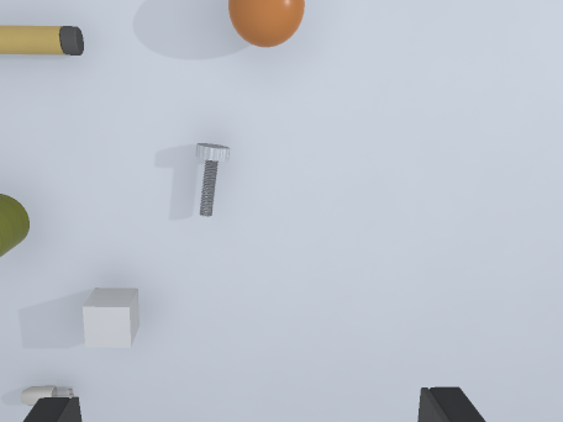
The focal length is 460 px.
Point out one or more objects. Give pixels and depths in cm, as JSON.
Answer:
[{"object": "plug", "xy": [38, 391], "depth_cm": 36.3}, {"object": "cube", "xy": [111, 317], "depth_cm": 32.9}, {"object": "ball", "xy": [266, 4], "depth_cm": 27.6}, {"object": "marker", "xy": [8, 40], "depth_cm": 29.1}, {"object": "bolt", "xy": [210, 173], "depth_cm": 33.0}]

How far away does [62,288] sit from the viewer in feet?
1.163

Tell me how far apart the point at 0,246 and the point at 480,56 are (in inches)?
14.22

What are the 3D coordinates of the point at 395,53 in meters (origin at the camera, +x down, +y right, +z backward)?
(-0.111, 0.081, -0.339)

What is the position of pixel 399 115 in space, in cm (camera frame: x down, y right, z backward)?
(-7.0, 8.7, -35.0)

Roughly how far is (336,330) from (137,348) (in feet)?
0.558

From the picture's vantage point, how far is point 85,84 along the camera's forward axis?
0.320 metres

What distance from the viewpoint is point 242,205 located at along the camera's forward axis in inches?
13.94

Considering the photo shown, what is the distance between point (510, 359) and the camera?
1.369 feet

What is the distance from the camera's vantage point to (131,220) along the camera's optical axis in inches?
13.67

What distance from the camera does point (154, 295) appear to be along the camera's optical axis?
14.36 inches

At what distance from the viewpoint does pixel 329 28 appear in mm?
330

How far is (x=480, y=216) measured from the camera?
378 millimetres

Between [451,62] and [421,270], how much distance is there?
6.37 inches
